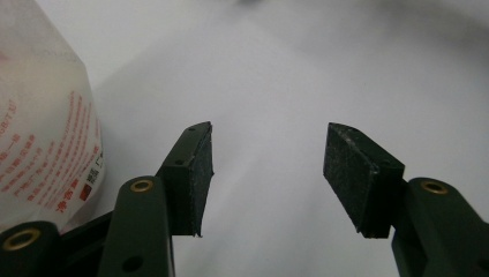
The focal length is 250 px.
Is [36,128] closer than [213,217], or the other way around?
[36,128]

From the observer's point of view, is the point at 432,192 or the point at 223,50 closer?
the point at 432,192

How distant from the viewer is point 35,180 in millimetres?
94

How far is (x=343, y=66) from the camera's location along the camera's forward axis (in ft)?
0.800

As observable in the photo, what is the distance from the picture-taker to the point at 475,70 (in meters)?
0.270

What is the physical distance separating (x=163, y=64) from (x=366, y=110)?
18.4 cm

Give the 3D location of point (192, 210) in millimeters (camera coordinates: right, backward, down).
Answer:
(-16, -77, 22)

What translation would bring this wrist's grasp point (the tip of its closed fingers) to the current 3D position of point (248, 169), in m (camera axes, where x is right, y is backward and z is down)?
(-0.007, -0.075, 0.021)

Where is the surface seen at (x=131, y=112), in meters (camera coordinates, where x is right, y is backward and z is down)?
(-0.086, -0.189, -0.020)

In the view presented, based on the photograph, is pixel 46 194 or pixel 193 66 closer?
pixel 46 194

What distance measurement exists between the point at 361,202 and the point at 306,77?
6.75 inches

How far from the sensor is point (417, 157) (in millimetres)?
216

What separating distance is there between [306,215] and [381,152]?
0.113m

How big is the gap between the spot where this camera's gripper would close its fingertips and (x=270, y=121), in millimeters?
97

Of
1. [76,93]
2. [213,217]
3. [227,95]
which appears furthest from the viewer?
[227,95]

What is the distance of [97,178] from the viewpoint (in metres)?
0.150

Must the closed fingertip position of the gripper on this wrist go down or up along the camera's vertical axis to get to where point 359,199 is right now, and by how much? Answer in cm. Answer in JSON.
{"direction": "down", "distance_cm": 1.7}

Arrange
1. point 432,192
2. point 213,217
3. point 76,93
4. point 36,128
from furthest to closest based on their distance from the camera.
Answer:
point 213,217 → point 76,93 → point 36,128 → point 432,192

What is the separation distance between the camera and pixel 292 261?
0.544ft

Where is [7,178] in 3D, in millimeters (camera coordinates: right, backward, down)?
(-78, -81, 13)

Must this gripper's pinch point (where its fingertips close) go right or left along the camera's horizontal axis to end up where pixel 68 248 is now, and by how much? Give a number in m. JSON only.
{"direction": "left", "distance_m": 0.054}

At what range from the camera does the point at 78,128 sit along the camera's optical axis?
11.8 centimetres

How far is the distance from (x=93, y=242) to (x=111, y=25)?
0.212 metres

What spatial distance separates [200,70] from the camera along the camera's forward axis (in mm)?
215

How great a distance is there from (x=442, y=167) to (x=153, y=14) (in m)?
0.293

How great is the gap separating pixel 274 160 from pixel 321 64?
11.2 centimetres

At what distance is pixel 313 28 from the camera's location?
25.8 cm
